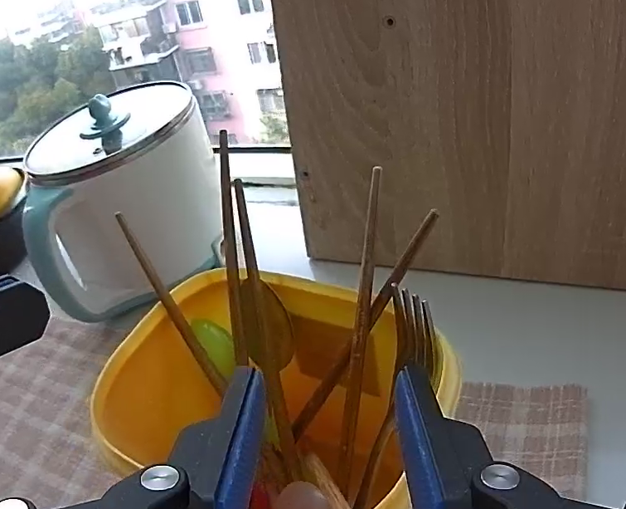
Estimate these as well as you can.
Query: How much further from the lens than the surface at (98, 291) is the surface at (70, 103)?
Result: about 22 cm
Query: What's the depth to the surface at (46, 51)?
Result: about 58 cm
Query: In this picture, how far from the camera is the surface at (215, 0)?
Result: about 48 cm
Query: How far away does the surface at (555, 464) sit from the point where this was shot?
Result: about 27 cm
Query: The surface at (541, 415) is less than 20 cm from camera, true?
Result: no
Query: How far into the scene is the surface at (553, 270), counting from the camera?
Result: about 38 cm
